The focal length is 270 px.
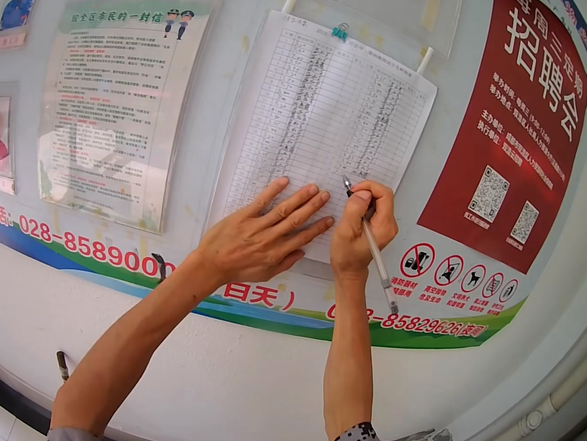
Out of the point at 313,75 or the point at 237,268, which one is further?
the point at 237,268

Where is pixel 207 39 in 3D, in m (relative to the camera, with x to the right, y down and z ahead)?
(-0.085, -0.193, 0.229)

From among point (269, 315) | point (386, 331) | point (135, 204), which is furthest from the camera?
point (386, 331)

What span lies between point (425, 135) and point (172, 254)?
0.370 metres

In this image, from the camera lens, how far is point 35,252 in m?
0.310

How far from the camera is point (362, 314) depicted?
1.075ft

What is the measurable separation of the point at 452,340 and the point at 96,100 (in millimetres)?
789

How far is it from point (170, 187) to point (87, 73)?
7.23 inches

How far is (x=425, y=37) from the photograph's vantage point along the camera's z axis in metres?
0.244

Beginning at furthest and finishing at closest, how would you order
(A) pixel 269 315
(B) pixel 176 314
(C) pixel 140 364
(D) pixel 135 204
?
(A) pixel 269 315 → (D) pixel 135 204 → (B) pixel 176 314 → (C) pixel 140 364

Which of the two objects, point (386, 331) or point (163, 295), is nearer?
point (163, 295)

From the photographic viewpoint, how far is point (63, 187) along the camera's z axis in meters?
0.267

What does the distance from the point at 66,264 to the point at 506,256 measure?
2.679 feet

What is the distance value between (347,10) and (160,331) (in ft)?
1.332

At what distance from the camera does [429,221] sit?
0.361m

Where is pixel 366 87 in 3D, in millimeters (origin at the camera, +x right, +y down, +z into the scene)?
(82, -145, 261)

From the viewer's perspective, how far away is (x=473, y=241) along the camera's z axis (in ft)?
1.273

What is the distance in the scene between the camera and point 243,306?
1.295 ft

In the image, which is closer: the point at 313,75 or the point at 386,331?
the point at 313,75

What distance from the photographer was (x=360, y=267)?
1.009ft

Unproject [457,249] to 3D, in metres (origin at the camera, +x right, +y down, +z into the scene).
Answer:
(0.277, 0.045, 0.391)

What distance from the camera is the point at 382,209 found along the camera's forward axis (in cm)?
26.9

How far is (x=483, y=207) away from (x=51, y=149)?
2.105 feet
